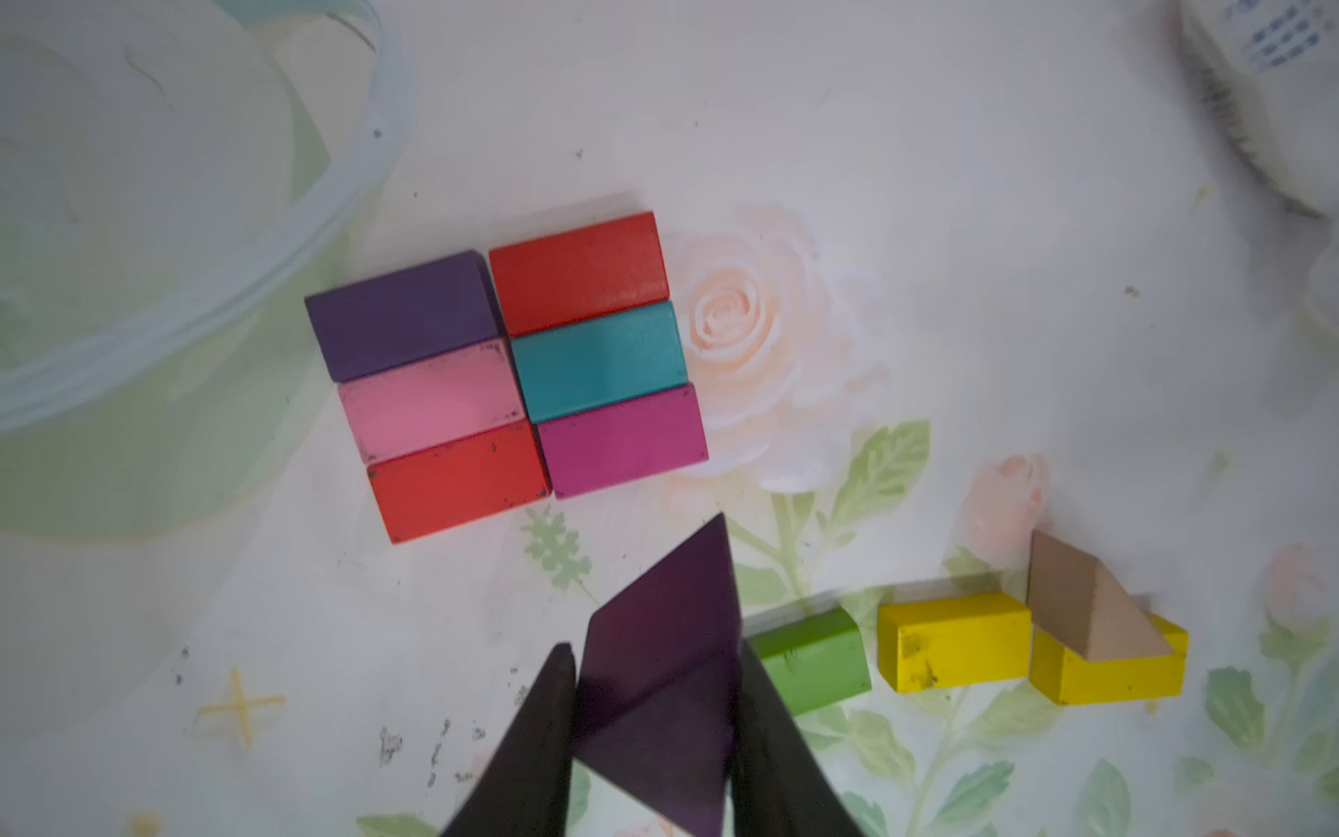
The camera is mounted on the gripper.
### To grasp the magenta block located at (630,440), what opening width is needed (cm)? A rough figure will do.
approx. 3 cm

### How long is the long red block located at (583,274), as best you can tell (cm)? A rough figure will do.
approx. 6 cm

### longest dimension the magenta block located at (630,440)
Answer in cm. A rough figure will do.
approx. 6 cm

### Quick question, how long is the light blue rectangle located at (602,361) (cm)? A rough figure will do.
approx. 6 cm

### Judging from the image, how far is the light blue rectangle located at (602,361) from the long red block located at (583,274) (cm)? A rough figure will do.
approx. 3 cm

